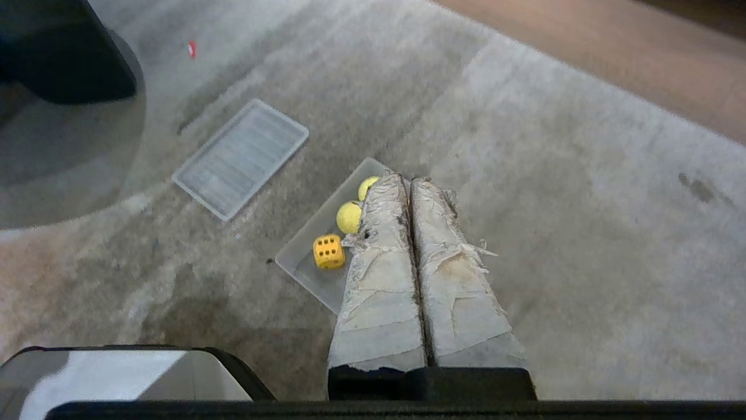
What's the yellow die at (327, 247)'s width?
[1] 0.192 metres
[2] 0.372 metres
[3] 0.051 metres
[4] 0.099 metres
[3]
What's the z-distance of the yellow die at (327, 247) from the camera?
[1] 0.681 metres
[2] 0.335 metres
[1]
